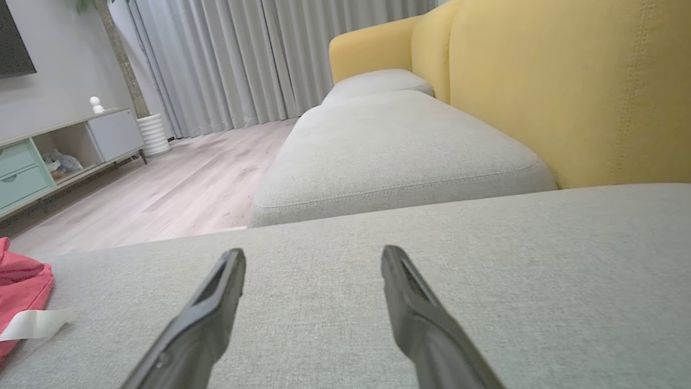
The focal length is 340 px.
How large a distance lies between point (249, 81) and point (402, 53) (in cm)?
172.2

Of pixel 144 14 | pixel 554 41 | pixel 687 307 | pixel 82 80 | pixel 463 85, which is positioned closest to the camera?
pixel 687 307

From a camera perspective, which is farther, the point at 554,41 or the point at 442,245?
the point at 554,41

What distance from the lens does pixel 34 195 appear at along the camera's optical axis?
178.9 cm

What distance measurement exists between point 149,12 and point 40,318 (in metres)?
4.03

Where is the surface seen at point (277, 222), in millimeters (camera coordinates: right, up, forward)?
(-124, -51, 607)

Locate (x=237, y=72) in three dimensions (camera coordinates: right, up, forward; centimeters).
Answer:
(-112.7, 126.4, 356.5)

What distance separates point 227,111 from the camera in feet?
12.18

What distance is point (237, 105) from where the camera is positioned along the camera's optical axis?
369.0 cm

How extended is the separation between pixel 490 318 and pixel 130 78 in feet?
11.72

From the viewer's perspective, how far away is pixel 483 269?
276 mm

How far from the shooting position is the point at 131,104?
309.9cm

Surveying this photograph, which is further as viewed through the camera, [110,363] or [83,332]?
[83,332]

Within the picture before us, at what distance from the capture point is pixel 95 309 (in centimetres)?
29.6

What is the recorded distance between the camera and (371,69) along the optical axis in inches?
107.17

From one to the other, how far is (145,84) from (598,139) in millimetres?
3898

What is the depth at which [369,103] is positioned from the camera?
1253mm

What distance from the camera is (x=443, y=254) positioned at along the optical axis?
0.999ft

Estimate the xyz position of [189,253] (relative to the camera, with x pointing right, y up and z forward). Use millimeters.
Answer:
(-188, -71, 388)

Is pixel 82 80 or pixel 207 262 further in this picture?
pixel 82 80

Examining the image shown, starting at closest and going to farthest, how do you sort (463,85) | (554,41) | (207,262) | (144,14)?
(207,262)
(554,41)
(463,85)
(144,14)

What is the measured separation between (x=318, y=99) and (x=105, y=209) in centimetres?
234.9

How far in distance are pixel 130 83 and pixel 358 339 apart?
3.54m
